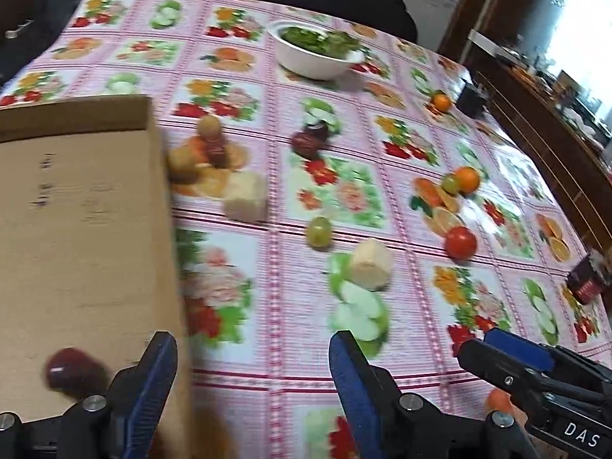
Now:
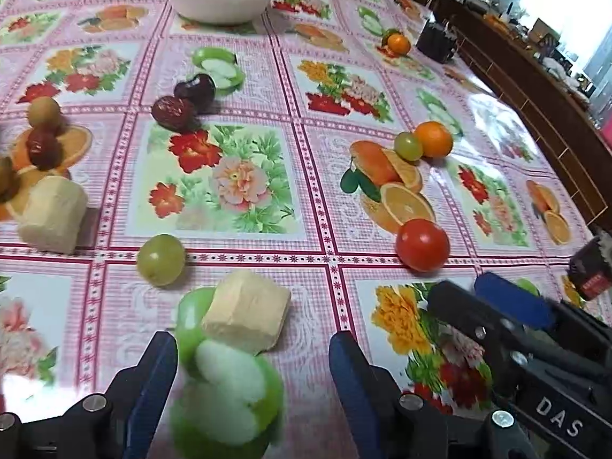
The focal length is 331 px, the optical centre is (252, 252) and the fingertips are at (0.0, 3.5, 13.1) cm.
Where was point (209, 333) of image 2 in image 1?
[349, 276]
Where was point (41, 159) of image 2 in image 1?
[218, 159]
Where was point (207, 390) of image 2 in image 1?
[348, 308]
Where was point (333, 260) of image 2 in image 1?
[408, 247]
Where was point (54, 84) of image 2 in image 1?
[200, 106]
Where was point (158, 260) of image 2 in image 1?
[321, 231]
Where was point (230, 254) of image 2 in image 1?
[352, 236]
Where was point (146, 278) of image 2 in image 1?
[310, 242]
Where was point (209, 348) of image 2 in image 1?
[347, 285]
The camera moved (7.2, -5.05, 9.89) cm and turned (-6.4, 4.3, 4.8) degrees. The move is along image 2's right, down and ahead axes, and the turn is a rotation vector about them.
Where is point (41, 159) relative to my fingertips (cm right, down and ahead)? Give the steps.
Same point in image 1: (218, 159)
Lens distortion: too large to triangulate
Depth ≈ 16.9 cm
Right of the camera ≈ -13.1 cm
Down from the camera ≈ -5.8 cm
From the fingertips = (right, down, depth) − fingertips = (-13.1, -5.8, 16.9) − (0.0, 3.5, 13.1) = (-13.1, -9.3, 3.8) cm
Between the fingers? no
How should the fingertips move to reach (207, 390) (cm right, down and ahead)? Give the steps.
Same point in image 1: (348, 308)
Lens distortion: small
With the camera's turn undone = (348, 308) rotated by (6.4, -4.3, -4.8) degrees = (323, 263)
Disparity in y = 263 − 390 = -127 px
Pixels from centre = 263 − 252 = 11 px
Depth = (focal length × move down − pixels from centre × move ahead) / disparity = (331 × (-5.05) − 11 × 9.89) / (-127) = (-1671.55 − 108.79) / (-127) = -1780.34 / (-127) = 14.0 cm
Right of the camera ≈ -2.0 cm
Down from the camera ≈ 6.3 cm
From the fingertips = (right, down, depth) − fingertips = (-2.0, 6.3, 14.0) − (0.0, 3.5, 13.1) = (-2.0, 2.8, 0.9) cm
Between the fingers? no
